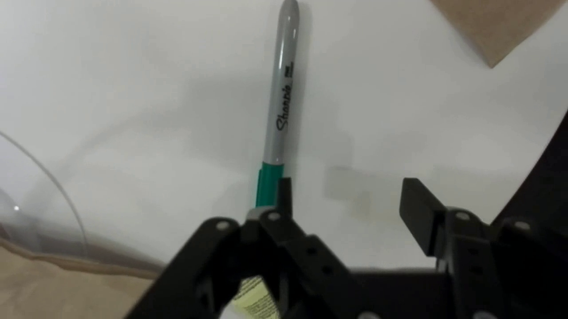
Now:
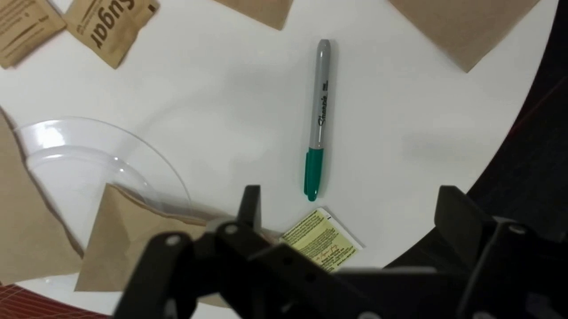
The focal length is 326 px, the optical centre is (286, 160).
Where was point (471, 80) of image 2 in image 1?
[496, 81]
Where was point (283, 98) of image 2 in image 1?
[226, 86]
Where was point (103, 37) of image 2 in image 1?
out of view
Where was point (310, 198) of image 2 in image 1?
hidden
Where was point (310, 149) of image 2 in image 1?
[265, 164]
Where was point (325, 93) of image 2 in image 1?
[288, 81]
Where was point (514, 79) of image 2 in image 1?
[554, 82]
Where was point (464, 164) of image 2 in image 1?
[479, 197]
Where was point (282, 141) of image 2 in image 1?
[223, 150]
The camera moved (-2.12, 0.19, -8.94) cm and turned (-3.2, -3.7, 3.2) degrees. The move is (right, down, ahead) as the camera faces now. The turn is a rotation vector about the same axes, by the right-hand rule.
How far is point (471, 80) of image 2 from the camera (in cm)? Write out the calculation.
Same point in image 1: (496, 81)
Lens distortion: small
Corrected for the turn = (496, 81) rotated by (3.2, 3.7, -3.2) degrees = (525, 44)
Shift in x = 525 - 471 = 54 px
Pixels from centre = 525 - 286 = 239 px
Depth = (focal length · move right - pixels from centre · move ahead) / shift = (326 · (-2.12) - 239 · (-8.94)) / 54 = (-691.12 - (-2136.66)) / 54 = 1445.54 / 54 = 26.8 cm
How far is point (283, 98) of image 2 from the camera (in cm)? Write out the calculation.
Same point in image 1: (226, 86)
Lens distortion: small
Corrected for the turn = (226, 86) rotated by (3.2, 3.7, -3.2) degrees = (242, 70)
Shift in x = 242 - 283 = -41 px
Pixels from centre = 242 - 286 = -44 px
Depth = (focal length · move right - pixels from centre · move ahead) / shift = (326 · (-2.12) - (-44) · (-8.94)) / (-41) = (-691.12 - 393.36) / (-41) = -1084.48 / (-41) = 26.5 cm
